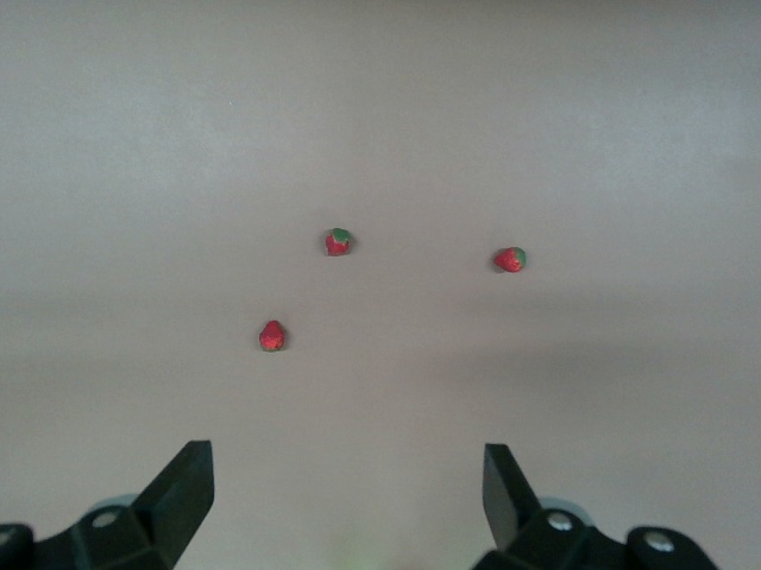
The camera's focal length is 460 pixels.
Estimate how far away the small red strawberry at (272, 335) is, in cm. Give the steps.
Actual size ≈ 3.9 cm
Endpoints: (272, 321), (272, 350)
Apparent size = 350 − 321 = 29 px
Distance from the camera = focal length × actual size ÷ apparent size = 460 × 3.9 ÷ 29 = 61.9 cm
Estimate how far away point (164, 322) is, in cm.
60.4
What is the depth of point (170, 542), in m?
0.120
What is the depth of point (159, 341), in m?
0.609
